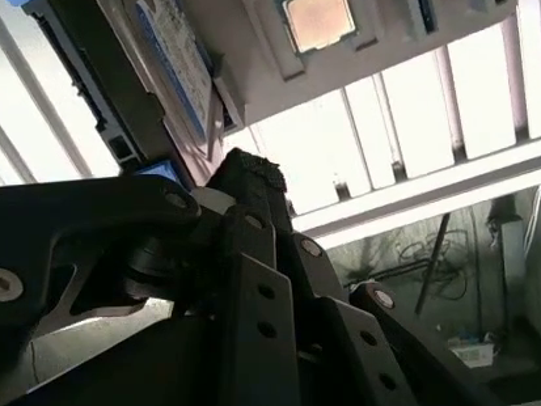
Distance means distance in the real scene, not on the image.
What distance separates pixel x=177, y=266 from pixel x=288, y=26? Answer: 21.4 centimeters
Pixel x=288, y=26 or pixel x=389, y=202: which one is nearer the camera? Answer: pixel x=288, y=26
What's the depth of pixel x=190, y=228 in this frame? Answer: 11.0 centimeters
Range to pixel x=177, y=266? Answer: 11.0 centimeters
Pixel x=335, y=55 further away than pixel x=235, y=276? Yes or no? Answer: yes
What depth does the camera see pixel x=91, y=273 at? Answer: 10.0 centimeters
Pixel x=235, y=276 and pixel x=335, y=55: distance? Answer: 24.0 centimeters
